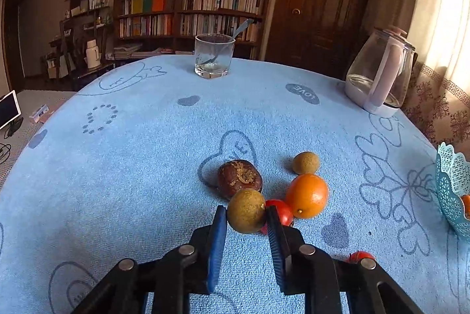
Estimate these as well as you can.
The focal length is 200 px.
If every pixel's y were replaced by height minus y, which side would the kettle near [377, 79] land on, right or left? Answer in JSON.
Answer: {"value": "right"}
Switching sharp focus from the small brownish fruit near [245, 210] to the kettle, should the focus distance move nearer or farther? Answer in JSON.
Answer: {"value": "farther"}
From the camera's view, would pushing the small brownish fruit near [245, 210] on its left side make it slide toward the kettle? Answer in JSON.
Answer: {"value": "yes"}
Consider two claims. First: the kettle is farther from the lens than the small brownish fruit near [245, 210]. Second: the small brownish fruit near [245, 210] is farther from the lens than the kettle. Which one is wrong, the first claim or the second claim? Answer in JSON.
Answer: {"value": "the second claim"}
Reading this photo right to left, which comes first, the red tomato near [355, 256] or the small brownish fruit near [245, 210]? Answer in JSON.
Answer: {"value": "the red tomato"}
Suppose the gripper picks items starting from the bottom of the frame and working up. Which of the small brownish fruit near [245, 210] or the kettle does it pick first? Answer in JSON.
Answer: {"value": "the small brownish fruit"}
